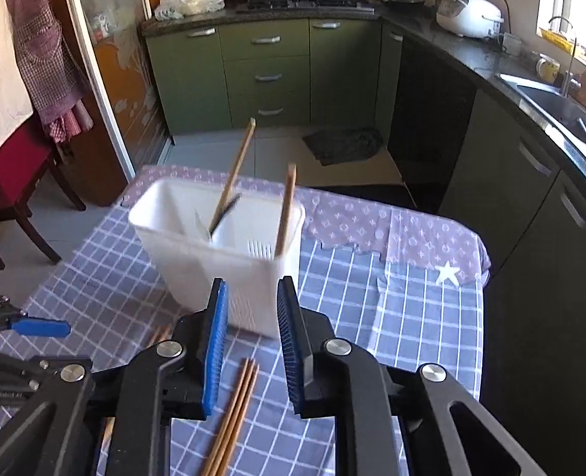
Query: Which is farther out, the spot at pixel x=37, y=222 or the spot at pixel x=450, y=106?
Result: the spot at pixel x=37, y=222
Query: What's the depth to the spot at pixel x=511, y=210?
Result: 28.0 inches
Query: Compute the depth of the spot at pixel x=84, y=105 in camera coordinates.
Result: 39.9 inches
